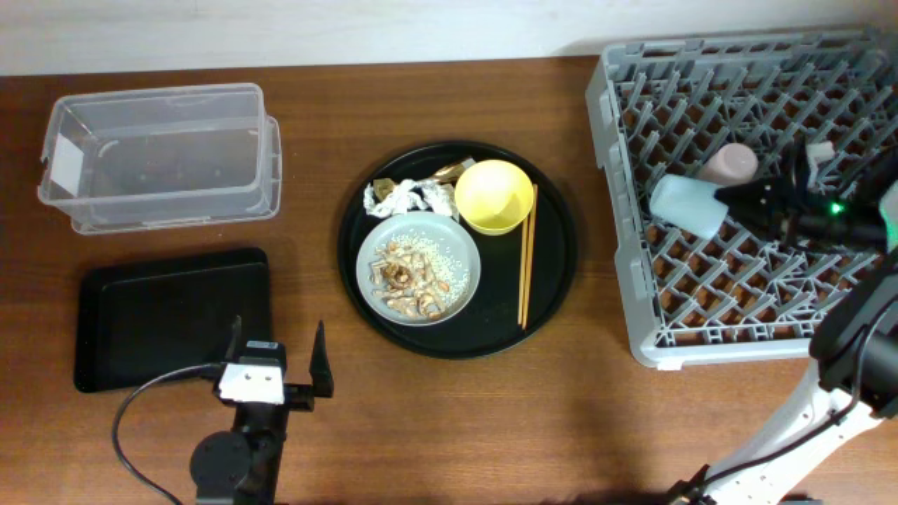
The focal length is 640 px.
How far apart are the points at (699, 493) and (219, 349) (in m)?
0.552
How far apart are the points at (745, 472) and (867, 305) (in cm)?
21.4
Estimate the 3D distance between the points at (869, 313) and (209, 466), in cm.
59.8
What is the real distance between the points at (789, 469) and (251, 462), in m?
0.515
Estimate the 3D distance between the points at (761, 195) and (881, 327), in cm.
32.9
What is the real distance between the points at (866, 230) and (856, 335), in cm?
25.6
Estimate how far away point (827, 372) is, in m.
0.564
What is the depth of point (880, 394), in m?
0.559
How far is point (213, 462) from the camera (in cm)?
59.8
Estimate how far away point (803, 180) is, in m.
0.765
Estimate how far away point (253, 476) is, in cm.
61.0
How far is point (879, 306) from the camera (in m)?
0.535
